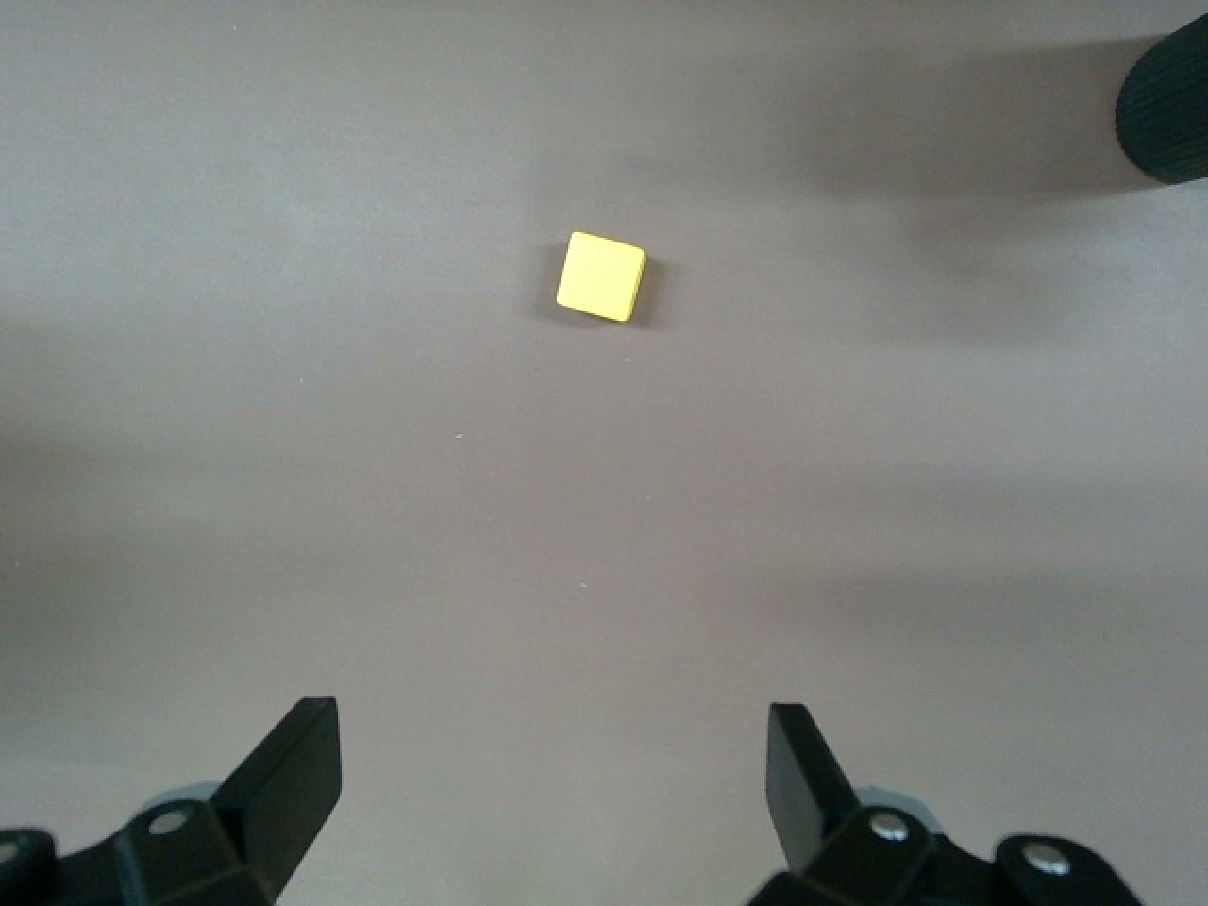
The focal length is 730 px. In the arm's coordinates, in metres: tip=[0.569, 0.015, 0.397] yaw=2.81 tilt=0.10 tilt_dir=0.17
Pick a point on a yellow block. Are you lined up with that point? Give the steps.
Yellow block: pixel (601, 272)
Where the gripper would land: (634, 449)
Gap right in the image ≈ -0.019 m
Gap up in the image ≈ 0.127 m
Image right, in the arm's axes = (cos(yaw), sin(yaw)) = (cos(2.81), sin(2.81)) = (-0.946, 0.326)
Image up, in the arm's axes = (-sin(yaw), cos(yaw)) = (-0.326, -0.946)
Move = gap right * image right + gap up * image up = -0.019 * (-0.946, 0.326) + 0.127 * (-0.326, -0.946) = (-0.023, -0.126) m
Target = tip + move = (0.569, 0.015) + (-0.023, -0.126) = (0.546, -0.111) m
Distance to move = sqrt((-0.023)^2 + (-0.126)^2) = 0.128 m
Lined up (within 0.02 m)? 0.128 >= 0.02, so no
